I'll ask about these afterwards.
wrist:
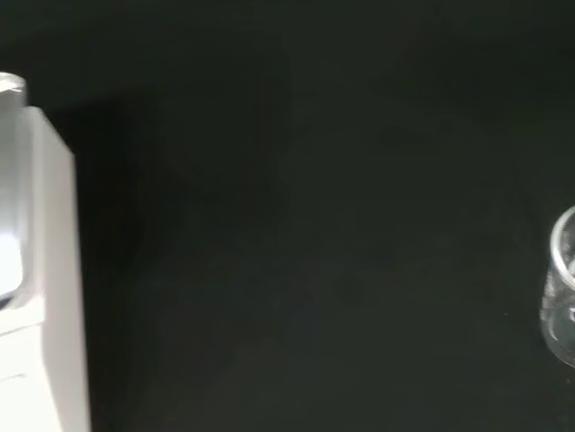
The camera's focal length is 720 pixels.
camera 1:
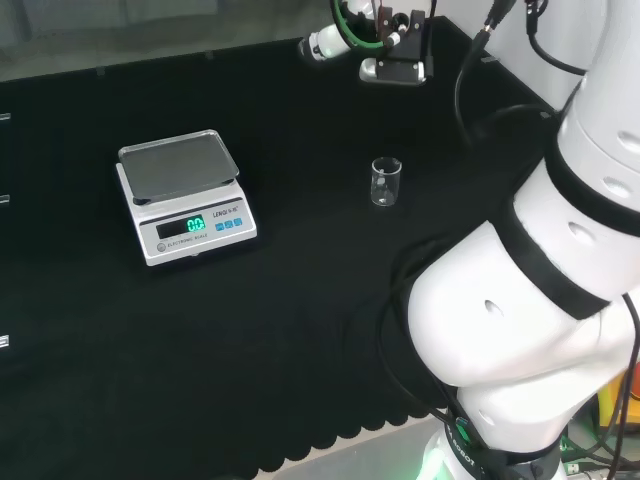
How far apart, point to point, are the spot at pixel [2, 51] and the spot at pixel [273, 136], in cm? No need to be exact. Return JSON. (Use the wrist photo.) {"estimate_cm": 24}
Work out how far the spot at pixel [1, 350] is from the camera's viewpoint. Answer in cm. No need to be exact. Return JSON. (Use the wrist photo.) {"estimate_cm": 35}
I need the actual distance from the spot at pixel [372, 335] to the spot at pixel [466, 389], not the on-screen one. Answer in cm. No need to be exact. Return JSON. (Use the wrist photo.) {"estimate_cm": 5}
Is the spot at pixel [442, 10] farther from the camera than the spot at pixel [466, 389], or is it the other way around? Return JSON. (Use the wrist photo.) {"estimate": "spot at pixel [442, 10]"}
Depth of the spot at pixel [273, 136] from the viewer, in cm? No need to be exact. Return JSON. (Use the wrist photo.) {"estimate_cm": 47}
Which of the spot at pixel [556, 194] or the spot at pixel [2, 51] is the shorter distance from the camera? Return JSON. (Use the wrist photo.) {"estimate": "spot at pixel [556, 194]"}
